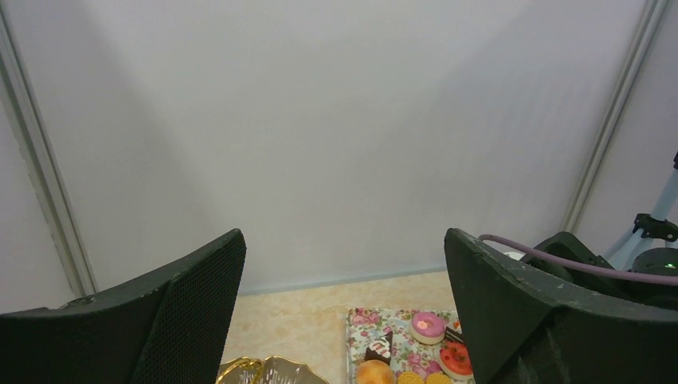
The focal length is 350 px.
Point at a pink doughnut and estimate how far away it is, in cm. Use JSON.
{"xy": [427, 324], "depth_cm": 68.4}
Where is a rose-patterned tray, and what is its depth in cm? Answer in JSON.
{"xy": [370, 322], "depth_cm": 71.9}
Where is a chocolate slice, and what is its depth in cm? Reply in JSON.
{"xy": [377, 352], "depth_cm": 61.6}
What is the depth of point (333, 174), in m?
0.739
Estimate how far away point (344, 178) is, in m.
0.751
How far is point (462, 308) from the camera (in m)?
0.126
